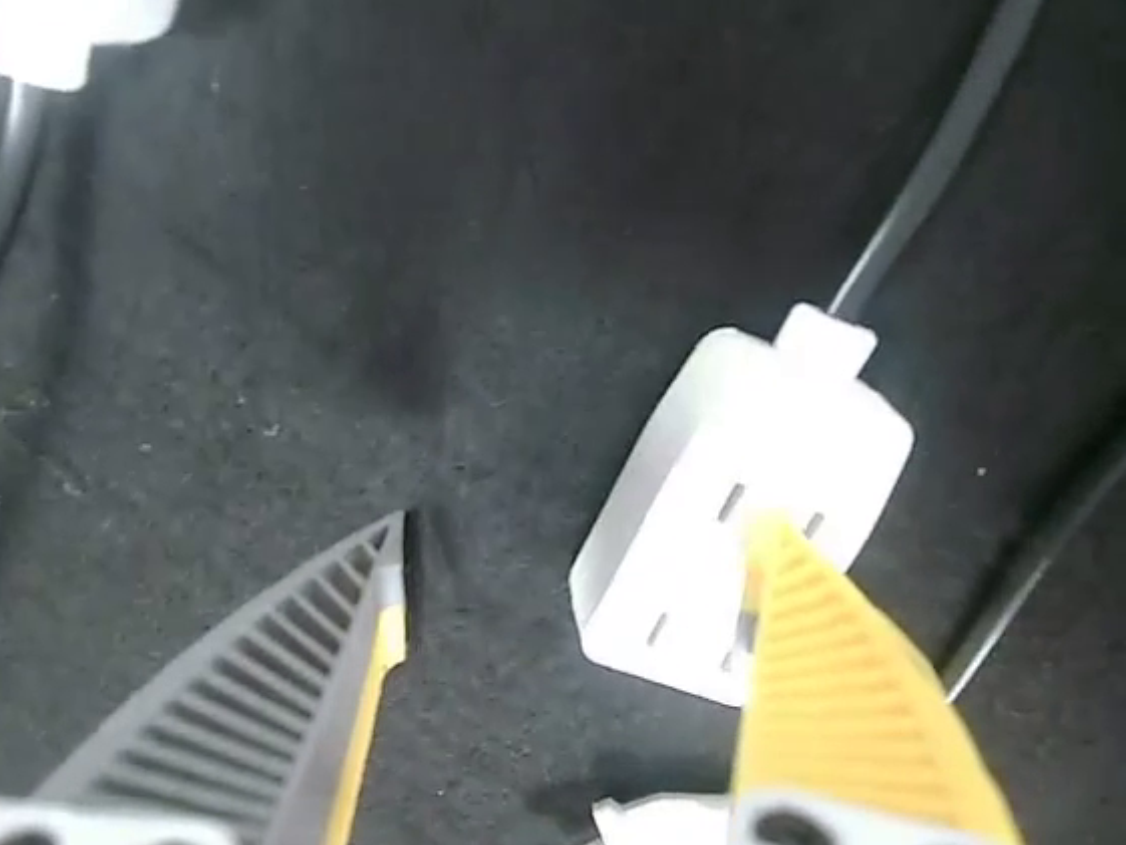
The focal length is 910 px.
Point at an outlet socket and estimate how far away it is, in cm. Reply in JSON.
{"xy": [707, 494], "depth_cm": 11.5}
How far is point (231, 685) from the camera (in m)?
0.093
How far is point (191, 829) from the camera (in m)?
0.072
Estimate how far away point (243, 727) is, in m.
0.088
